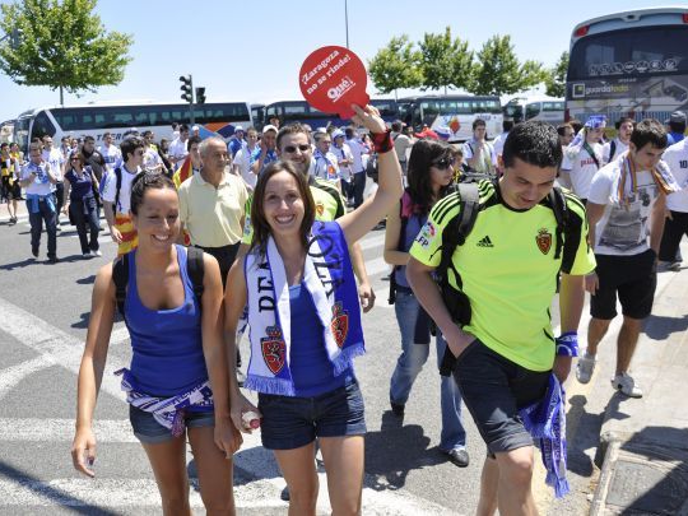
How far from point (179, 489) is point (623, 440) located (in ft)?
8.51

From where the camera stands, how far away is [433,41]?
5670cm

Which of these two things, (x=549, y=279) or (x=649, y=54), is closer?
(x=549, y=279)

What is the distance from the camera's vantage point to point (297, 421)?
261 centimetres

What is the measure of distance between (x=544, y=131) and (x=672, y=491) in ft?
6.84

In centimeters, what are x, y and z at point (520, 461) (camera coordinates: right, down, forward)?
(64, 73, 243)

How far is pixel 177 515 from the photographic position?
284 centimetres

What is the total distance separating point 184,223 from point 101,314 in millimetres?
2800

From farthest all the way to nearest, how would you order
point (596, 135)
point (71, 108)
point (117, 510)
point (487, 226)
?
point (71, 108)
point (596, 135)
point (117, 510)
point (487, 226)

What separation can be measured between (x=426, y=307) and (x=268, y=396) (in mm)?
743

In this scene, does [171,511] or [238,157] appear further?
[238,157]

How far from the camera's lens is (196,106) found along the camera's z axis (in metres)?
35.2

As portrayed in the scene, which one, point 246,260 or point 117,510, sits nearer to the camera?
point 246,260

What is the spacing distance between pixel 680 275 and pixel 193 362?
23.7ft

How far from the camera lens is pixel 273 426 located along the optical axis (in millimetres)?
2612

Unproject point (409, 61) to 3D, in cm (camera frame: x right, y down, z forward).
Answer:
(537, -1605, 5516)

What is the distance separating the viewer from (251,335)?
104 inches

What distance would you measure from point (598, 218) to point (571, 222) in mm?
2001

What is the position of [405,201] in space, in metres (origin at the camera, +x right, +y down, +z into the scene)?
(0.38, -0.35, 4.16)

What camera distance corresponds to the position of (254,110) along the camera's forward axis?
121 feet

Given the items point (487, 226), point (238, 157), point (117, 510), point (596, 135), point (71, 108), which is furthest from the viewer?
point (71, 108)

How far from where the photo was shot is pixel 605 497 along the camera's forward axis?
11.1ft

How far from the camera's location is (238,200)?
555cm
